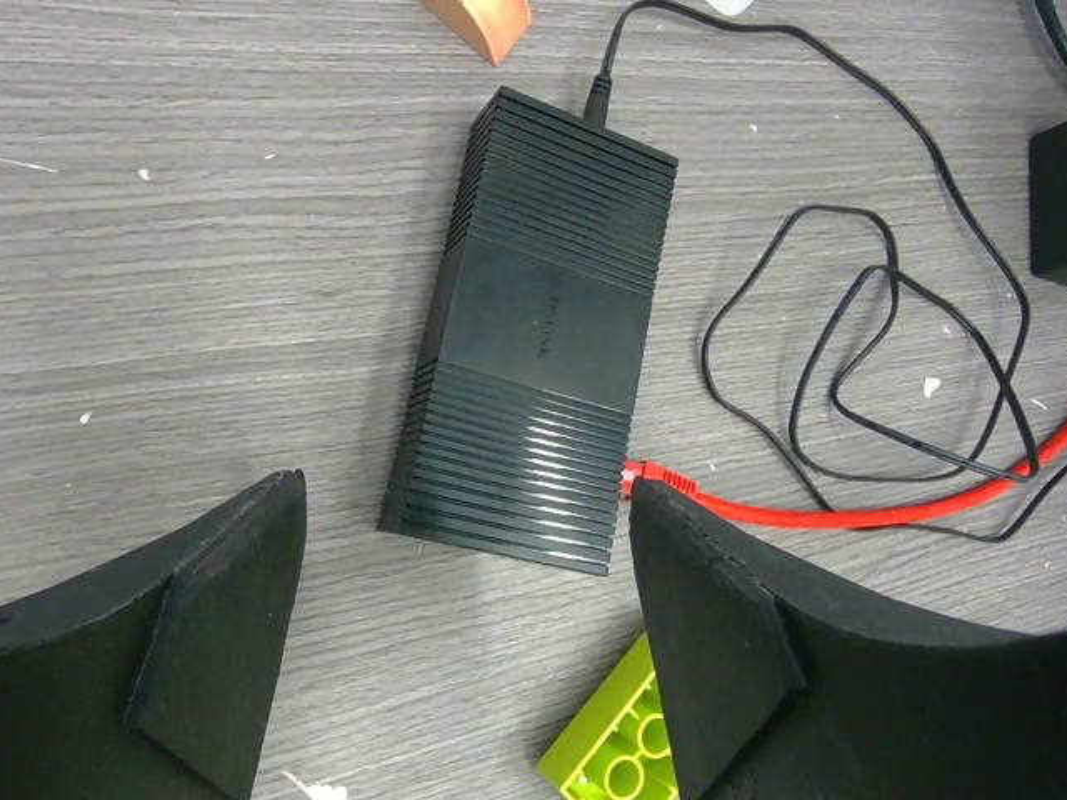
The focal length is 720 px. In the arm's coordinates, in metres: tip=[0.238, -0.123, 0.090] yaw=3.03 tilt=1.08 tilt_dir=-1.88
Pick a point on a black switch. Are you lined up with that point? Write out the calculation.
Black switch: at (539, 334)
Spot straight below the gripper: (406, 500)
Gap right in the picture ~ 0.038 m
Gap up in the picture ~ 0.050 m
Picture right, in the arm's axes = (cos(yaw), sin(yaw)) = (cos(3.03), sin(3.03)) = (-0.994, 0.111)
Picture up, in the arm's axes = (-sin(yaw), cos(yaw)) = (-0.111, -0.994)
Move = gap right * picture right + gap up * picture up = 0.038 * (-0.994, 0.111) + 0.050 * (-0.111, -0.994) = (-0.043, -0.045) m
New position = tip + move = (0.238, -0.123) + (-0.043, -0.045) = (0.195, -0.168) m
Length of the move = sqrt((-0.043)**2 + (-0.045)**2) = 0.062 m
Lined up (within 0.02 m)? 0.062 >= 0.02, so no
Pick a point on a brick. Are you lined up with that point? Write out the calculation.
Brick: at (614, 750)
Spot straight below the gripper: (406, 500)
Gap right in the picture ~ 0.066 m
Gap up in the picture ~ -0.073 m
Picture right, in the arm's axes = (cos(yaw), sin(yaw)) = (cos(3.03), sin(3.03)) = (-0.994, 0.111)
Picture up, in the arm's axes = (-sin(yaw), cos(yaw)) = (-0.111, -0.994)
Move = gap right * picture right + gap up * picture up = 0.066 * (-0.994, 0.111) + (-0.073) * (-0.111, -0.994) = (-0.058, 0.080) m
New position = tip + move = (0.238, -0.123) + (-0.058, 0.080) = (0.180, -0.043) m
Length of the move = sqrt((-0.058)**2 + 0.080**2) = 0.099 m
Lined up (within 0.02 m)? 0.099 >= 0.02, so no
